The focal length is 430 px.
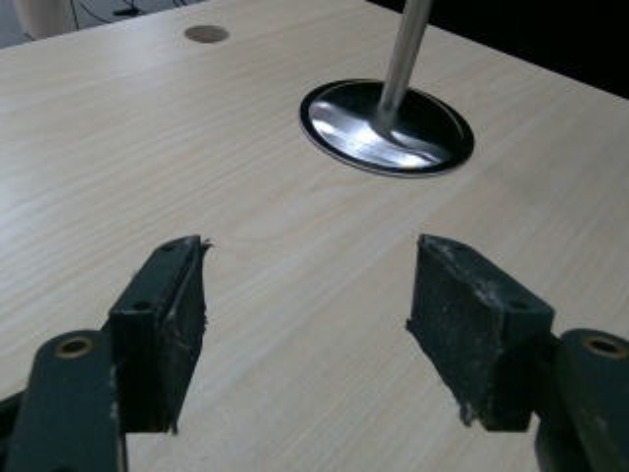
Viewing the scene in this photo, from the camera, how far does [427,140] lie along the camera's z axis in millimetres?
354

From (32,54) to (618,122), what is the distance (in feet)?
1.855

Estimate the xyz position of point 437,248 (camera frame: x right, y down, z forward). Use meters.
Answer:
(0.026, 0.003, 0.095)

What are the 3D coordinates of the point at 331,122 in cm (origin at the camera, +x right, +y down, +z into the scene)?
(1.3, -9.3, 35.4)

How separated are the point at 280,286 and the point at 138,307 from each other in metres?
0.171

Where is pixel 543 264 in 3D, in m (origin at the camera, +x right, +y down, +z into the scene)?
(0.145, 0.018, 0.285)

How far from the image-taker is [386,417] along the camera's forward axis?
0.198 metres

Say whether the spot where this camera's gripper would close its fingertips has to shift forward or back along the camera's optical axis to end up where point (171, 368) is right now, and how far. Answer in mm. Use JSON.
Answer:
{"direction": "back", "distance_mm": 41}

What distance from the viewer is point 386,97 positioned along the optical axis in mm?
358

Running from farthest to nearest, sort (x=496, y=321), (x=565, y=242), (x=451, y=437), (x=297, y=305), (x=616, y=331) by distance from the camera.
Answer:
(x=565, y=242) > (x=616, y=331) > (x=297, y=305) > (x=451, y=437) > (x=496, y=321)

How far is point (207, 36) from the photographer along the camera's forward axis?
1.498 ft

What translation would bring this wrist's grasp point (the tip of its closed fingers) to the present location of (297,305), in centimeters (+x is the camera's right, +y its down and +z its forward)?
(-0.9, 3.0, 11.8)

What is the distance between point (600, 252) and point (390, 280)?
6.08 inches

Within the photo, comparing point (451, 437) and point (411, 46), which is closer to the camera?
point (451, 437)

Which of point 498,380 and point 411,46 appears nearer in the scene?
point 498,380

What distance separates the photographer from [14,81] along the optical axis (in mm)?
342

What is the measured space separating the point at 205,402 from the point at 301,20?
0.476 metres

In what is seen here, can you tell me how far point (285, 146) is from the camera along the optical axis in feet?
1.095

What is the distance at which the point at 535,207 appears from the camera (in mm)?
326

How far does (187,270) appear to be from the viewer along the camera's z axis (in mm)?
85

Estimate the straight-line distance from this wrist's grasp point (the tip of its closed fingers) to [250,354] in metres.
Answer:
0.110

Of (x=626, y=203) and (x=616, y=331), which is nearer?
(x=616, y=331)

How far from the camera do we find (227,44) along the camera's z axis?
447mm

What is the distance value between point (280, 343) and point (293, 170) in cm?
14.3

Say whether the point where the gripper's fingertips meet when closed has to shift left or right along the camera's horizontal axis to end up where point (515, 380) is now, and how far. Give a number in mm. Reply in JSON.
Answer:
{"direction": "right", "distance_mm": 35}

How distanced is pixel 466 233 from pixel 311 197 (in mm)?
106

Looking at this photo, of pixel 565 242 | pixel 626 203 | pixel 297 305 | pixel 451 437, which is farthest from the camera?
pixel 626 203
